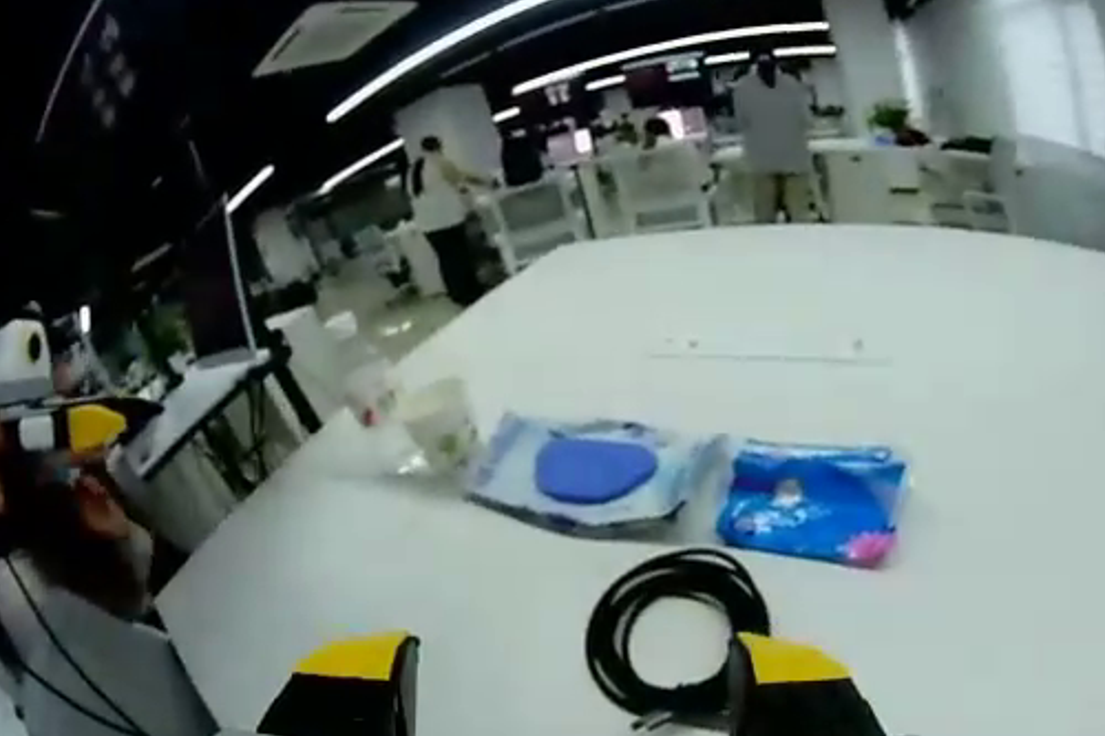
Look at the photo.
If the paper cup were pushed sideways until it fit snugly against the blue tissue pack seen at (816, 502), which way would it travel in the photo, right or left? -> right
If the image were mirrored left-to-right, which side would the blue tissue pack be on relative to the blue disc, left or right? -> left
